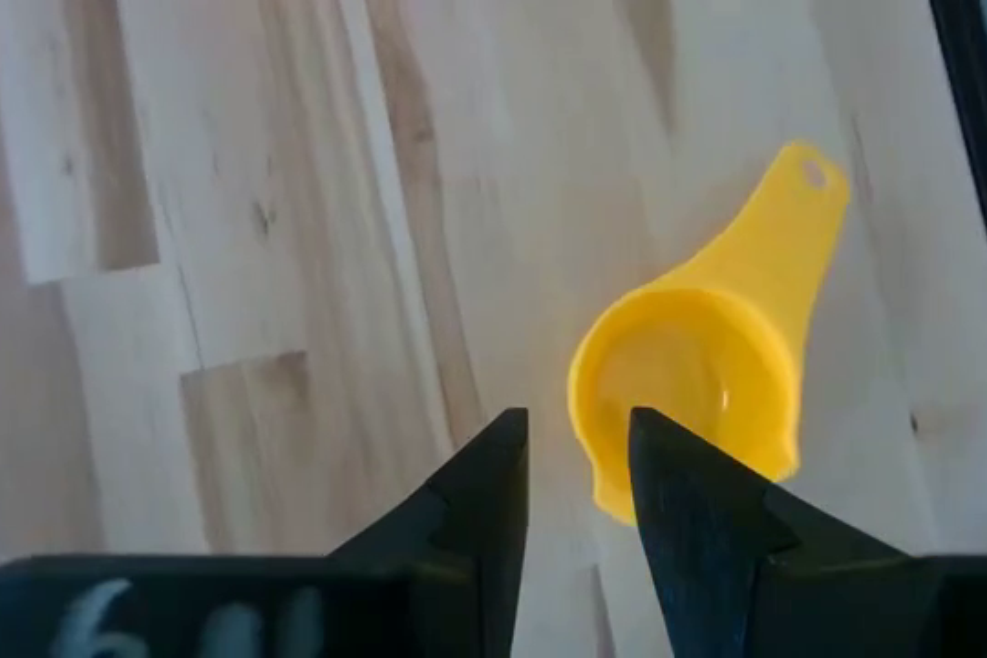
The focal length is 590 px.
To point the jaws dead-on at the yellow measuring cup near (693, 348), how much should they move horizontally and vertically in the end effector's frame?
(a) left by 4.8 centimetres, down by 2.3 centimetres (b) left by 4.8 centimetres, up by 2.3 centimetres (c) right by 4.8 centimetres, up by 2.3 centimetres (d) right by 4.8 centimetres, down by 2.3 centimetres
(d) right by 4.8 centimetres, down by 2.3 centimetres
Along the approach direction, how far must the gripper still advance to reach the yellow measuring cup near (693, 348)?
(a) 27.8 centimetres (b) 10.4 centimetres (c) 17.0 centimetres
(b) 10.4 centimetres
